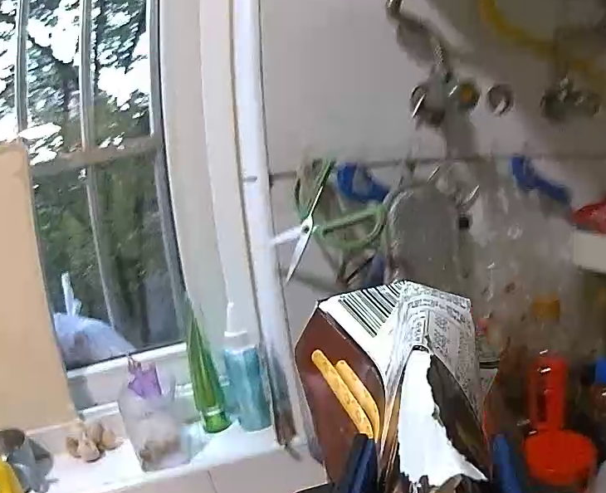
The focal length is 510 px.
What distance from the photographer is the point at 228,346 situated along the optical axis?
0.562 meters

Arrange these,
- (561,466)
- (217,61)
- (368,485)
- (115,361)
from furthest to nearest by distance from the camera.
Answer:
(115,361) > (217,61) > (561,466) > (368,485)

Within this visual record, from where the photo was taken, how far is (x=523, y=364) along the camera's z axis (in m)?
0.515

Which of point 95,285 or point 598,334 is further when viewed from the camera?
point 95,285

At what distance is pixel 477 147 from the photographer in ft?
1.844

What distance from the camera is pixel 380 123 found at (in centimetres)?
52.7

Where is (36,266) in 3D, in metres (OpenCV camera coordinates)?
(-0.342, 0.011, 0.585)

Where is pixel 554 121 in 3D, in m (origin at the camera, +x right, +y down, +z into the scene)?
(0.310, -0.171, 0.588)

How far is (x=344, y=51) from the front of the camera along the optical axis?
0.508 meters

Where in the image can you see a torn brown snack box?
(426, 418)

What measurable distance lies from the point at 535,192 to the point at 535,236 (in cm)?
5.6

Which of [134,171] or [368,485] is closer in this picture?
[368,485]

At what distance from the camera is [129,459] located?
54.9 centimetres

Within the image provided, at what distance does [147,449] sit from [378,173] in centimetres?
39.5

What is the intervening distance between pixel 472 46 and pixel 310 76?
0.201 m

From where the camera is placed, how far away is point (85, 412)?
61.2cm

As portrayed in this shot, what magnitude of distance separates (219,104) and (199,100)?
0.253ft

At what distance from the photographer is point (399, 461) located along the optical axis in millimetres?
96
